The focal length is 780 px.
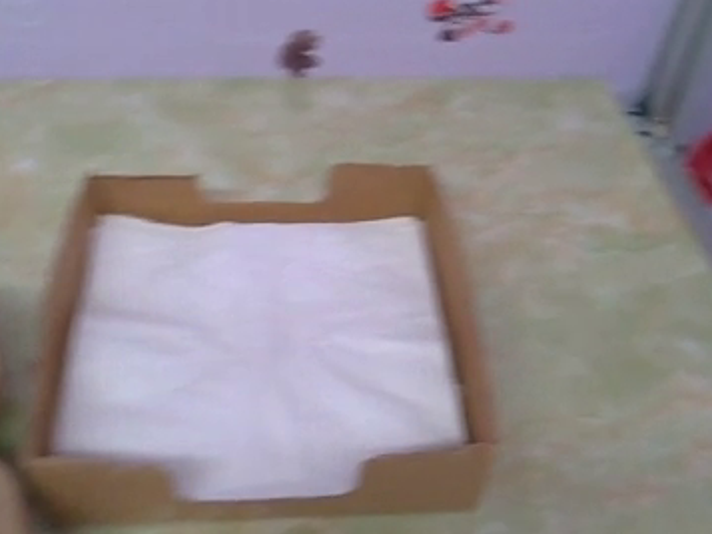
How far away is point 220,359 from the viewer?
16.01 inches

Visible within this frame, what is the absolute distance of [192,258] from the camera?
1.530 feet

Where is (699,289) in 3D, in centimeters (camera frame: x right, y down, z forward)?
(22.0, 1.5, 50.2)

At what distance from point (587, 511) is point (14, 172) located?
43.2cm

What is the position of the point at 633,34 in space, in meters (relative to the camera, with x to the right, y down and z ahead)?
(0.231, -0.193, 0.664)

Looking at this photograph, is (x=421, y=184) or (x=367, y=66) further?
(x=367, y=66)

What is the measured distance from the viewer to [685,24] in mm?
641

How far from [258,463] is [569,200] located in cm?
31.4

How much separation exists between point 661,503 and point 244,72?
0.454m

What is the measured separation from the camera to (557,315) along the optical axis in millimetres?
477

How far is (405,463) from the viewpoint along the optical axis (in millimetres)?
336

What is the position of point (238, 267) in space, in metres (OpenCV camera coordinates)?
(-0.070, 0.001, 0.460)

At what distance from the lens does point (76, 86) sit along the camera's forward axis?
2.052 feet

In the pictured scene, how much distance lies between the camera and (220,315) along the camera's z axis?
16.96 inches

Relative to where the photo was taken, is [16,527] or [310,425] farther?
[310,425]

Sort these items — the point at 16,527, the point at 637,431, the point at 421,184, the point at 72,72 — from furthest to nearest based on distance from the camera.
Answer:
the point at 72,72, the point at 421,184, the point at 637,431, the point at 16,527

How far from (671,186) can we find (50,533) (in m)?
0.515

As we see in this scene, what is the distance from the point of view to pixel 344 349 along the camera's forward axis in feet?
1.366

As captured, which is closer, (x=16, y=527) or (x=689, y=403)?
(x=16, y=527)

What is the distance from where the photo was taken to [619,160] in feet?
1.972

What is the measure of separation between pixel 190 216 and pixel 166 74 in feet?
0.671

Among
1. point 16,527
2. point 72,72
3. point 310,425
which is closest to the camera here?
point 16,527

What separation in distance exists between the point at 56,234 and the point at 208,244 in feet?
0.347
